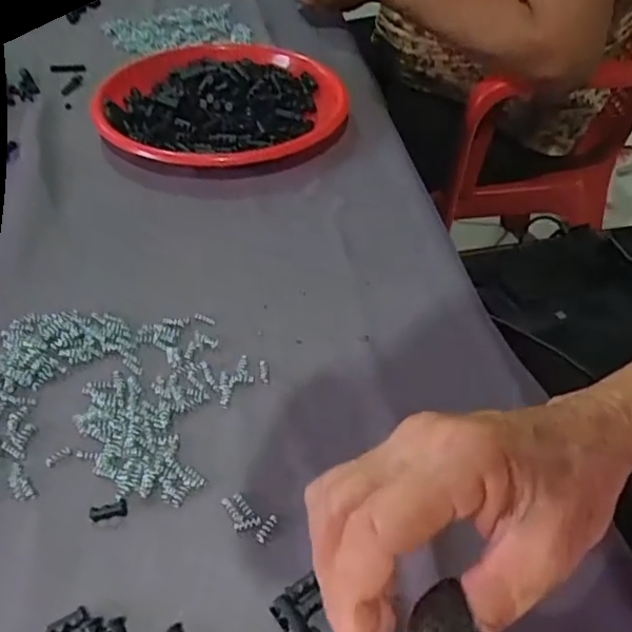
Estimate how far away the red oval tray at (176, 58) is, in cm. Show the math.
Edges: (90, 105), (349, 105)
Actual size ~ 23.8 cm
Size in the image = 349 - 90 = 259 px
Focal length ~ 620 px
Distance = focal length * actual size / size in the image = 620 * 23.8 / 259 = 57.0 cm
